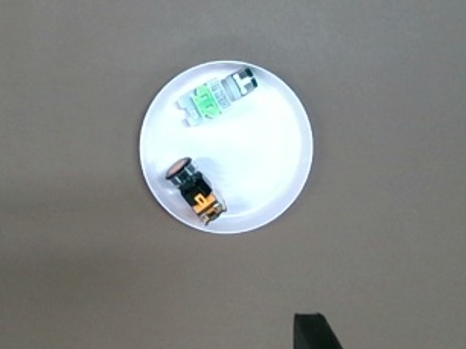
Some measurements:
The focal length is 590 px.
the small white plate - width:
186 mm
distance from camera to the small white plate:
648 mm
